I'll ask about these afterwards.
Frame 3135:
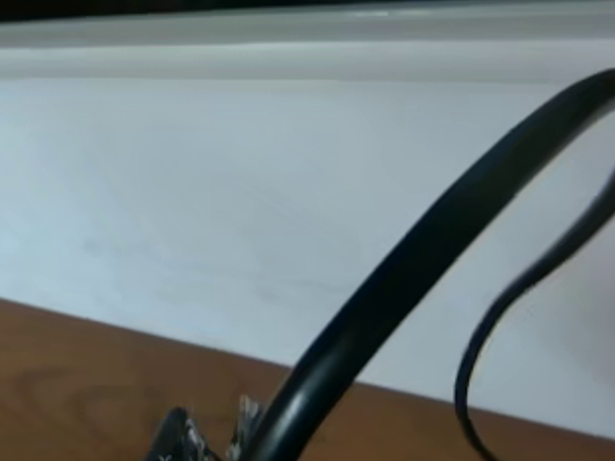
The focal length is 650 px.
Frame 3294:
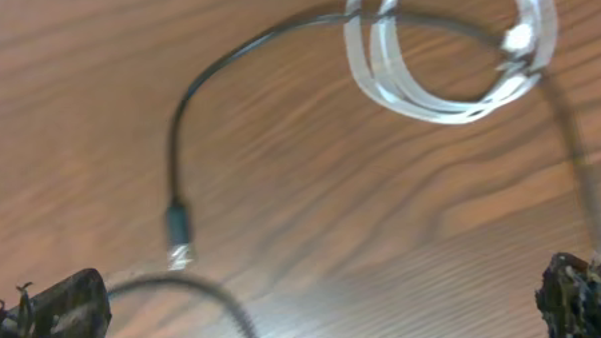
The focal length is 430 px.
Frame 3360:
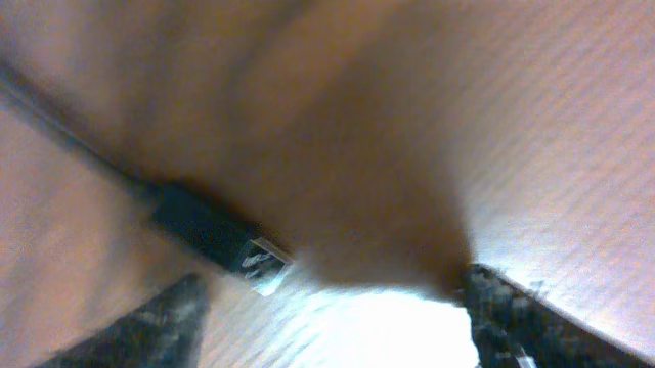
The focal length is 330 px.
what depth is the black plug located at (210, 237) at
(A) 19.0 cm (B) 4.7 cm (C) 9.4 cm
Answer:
C
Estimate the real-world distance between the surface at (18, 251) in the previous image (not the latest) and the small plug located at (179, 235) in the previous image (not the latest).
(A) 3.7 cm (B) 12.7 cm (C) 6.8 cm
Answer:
B
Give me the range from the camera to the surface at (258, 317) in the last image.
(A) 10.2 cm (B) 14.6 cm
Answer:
A
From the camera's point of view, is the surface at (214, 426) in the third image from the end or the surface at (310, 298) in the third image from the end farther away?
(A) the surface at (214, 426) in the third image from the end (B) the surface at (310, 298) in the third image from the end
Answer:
B
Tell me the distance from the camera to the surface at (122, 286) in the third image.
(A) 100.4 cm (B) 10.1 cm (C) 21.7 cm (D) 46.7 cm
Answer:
B
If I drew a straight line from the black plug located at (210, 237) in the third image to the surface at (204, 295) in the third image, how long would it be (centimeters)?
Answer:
1.8 cm
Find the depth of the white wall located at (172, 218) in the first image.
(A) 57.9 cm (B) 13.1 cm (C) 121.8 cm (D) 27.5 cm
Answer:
A
